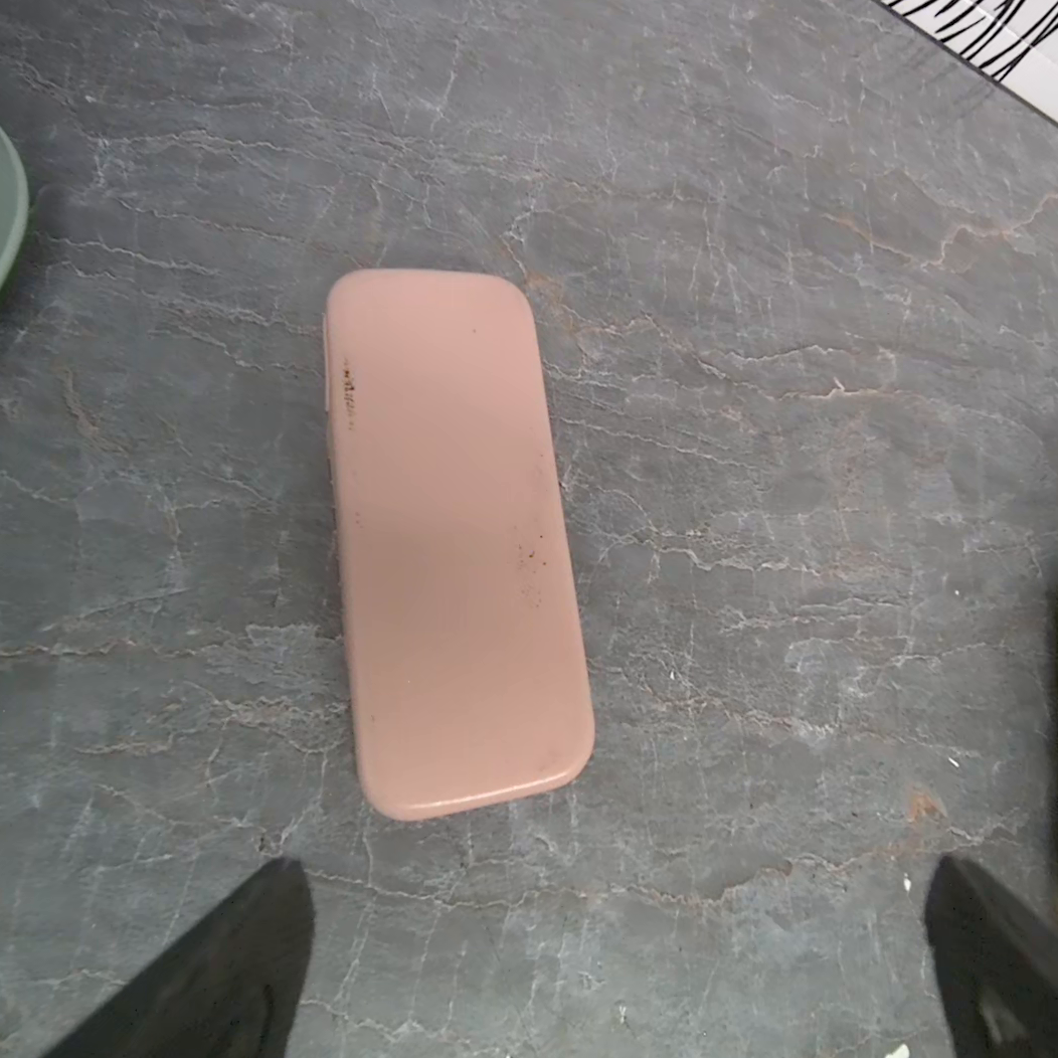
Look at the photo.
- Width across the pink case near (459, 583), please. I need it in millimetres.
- About 68 millimetres
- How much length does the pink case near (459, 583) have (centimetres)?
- About 16.1 centimetres
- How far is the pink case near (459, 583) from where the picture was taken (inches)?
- About 8.1 inches
